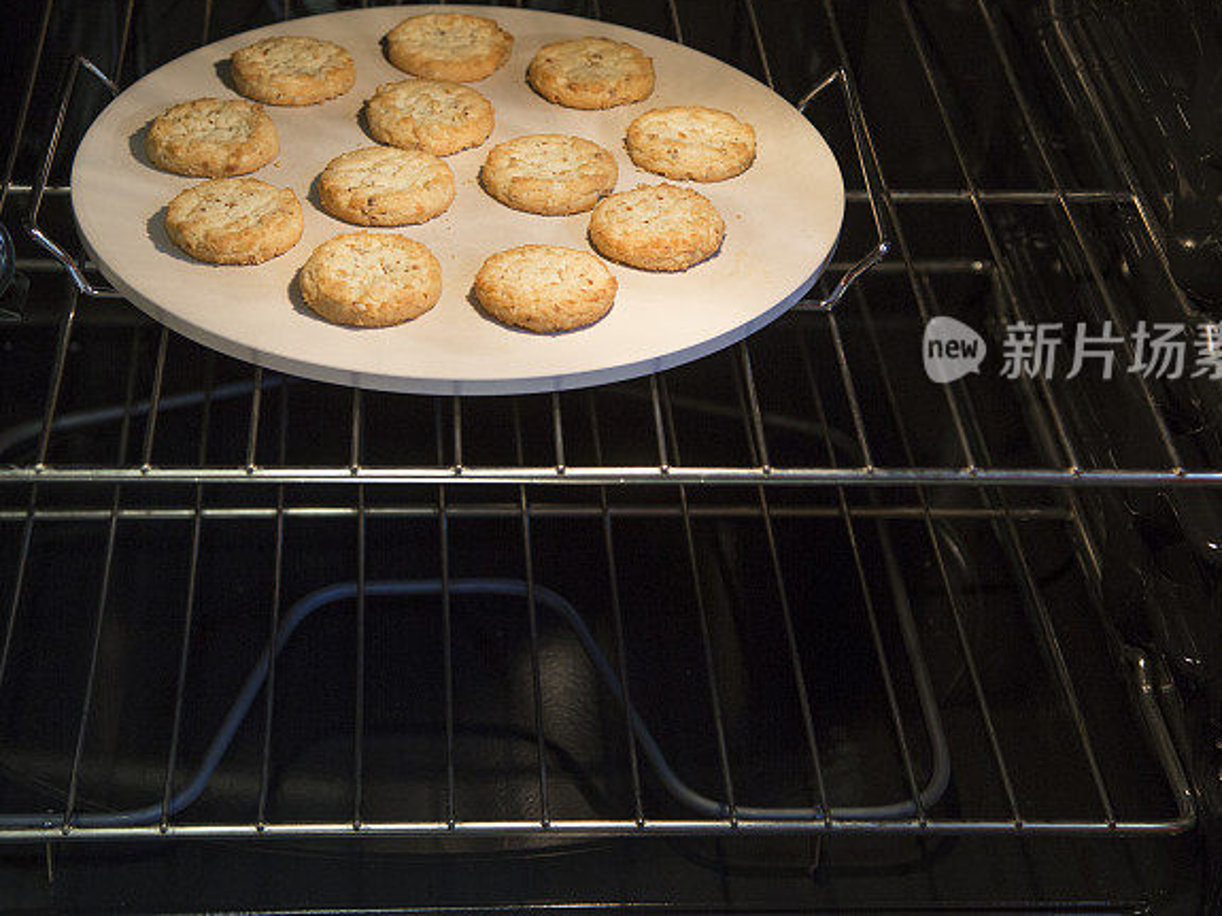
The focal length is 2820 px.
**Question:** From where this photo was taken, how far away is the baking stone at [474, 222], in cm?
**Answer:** 123.7

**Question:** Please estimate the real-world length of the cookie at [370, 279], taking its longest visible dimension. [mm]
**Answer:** 60

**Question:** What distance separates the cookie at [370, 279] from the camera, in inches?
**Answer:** 45.5

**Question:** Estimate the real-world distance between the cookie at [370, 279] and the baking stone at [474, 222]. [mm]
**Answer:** 96

